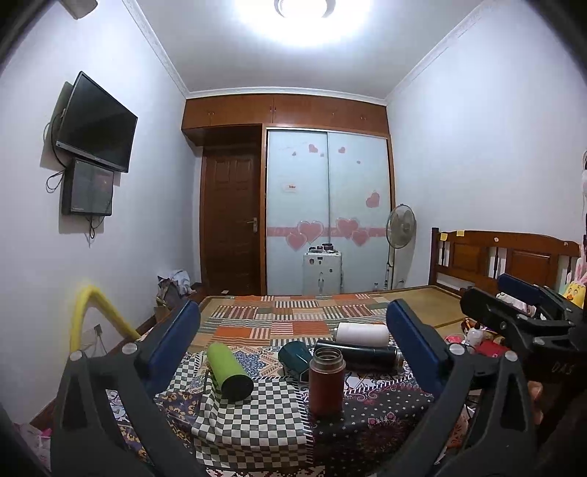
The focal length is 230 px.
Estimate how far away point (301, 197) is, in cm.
250.1
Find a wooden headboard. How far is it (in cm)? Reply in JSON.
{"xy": [469, 255], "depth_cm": 129.5}
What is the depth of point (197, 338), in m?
0.932
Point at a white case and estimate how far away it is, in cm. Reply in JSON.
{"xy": [323, 269], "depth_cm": 212.9}
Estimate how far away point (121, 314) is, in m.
1.213
